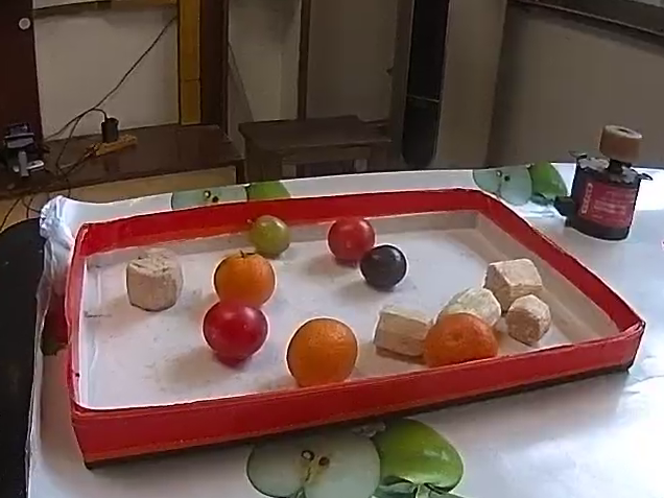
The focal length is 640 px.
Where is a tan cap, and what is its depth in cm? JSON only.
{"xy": [619, 141], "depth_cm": 46.8}
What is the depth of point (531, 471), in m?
0.28
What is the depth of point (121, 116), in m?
2.07
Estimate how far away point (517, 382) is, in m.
0.31
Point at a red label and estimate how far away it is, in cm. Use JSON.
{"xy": [608, 207], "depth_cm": 49.3}
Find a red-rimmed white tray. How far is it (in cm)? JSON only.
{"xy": [143, 381], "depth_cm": 30.8}
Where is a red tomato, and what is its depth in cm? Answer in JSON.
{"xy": [236, 329], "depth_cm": 31.4}
